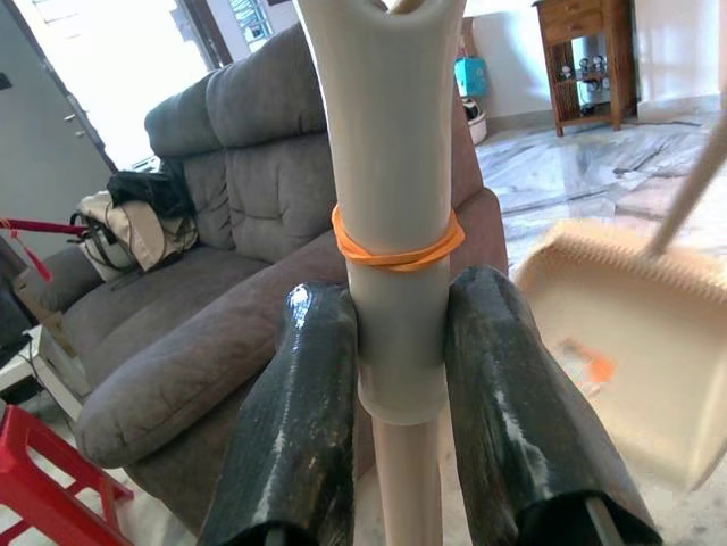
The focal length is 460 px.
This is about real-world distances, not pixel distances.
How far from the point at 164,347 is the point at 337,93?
0.780 metres

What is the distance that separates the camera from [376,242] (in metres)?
0.080

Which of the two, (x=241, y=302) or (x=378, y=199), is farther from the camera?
(x=241, y=302)

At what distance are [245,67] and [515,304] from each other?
1.087 metres

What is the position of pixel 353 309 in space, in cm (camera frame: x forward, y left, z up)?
(9.2, 0.2, -0.8)

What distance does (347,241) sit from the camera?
0.086 meters

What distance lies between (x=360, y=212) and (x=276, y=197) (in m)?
1.039

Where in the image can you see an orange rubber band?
(398, 259)

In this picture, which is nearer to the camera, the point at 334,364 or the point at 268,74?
the point at 334,364

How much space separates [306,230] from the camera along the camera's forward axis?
0.992 meters

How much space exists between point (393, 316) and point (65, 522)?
1148mm

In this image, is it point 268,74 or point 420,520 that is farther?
point 268,74

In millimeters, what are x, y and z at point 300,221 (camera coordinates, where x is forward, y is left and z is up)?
(1003, 138, 109)

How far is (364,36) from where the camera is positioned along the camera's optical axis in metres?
0.063

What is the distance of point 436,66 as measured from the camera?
6.8 centimetres

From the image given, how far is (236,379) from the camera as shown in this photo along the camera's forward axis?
0.713 m

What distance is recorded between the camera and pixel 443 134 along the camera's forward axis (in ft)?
0.254

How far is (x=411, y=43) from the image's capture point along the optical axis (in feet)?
0.208
